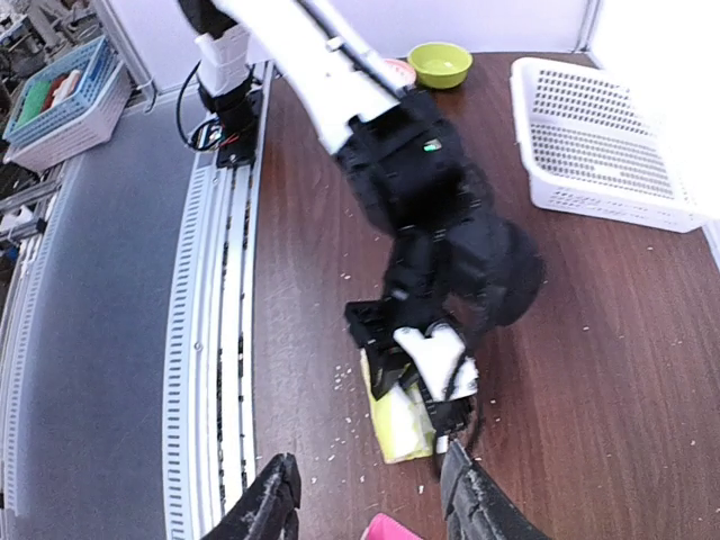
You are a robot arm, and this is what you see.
point (484, 290) distance from lens:
248mm
closer one (point (422, 217), point (594, 149)):
point (422, 217)
distance from camera to point (108, 363):
451mm
point (649, 434) distance from lens:
339mm
depth to point (669, 177):
487mm
range to point (183, 140):
630mm
